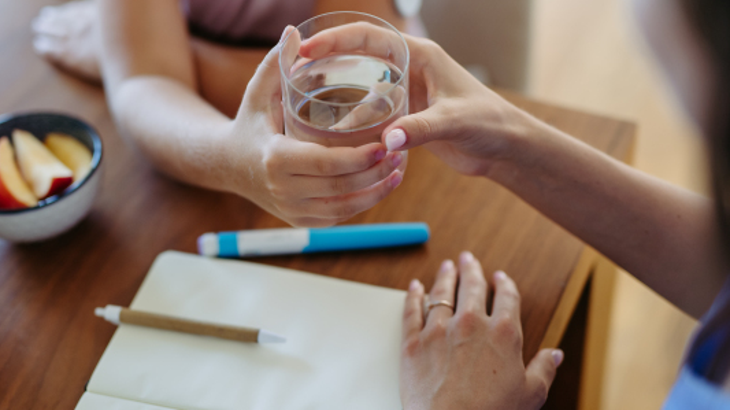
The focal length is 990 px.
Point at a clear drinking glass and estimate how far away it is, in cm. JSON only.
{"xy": [344, 82], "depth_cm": 63.2}
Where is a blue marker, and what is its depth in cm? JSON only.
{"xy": [310, 239], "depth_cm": 71.2}
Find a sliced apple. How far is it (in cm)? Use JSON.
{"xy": [7, 180], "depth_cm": 70.5}
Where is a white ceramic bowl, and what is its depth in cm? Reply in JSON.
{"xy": [47, 209], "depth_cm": 68.8}
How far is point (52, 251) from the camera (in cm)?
72.3
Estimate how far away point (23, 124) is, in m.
0.747
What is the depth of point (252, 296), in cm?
68.5
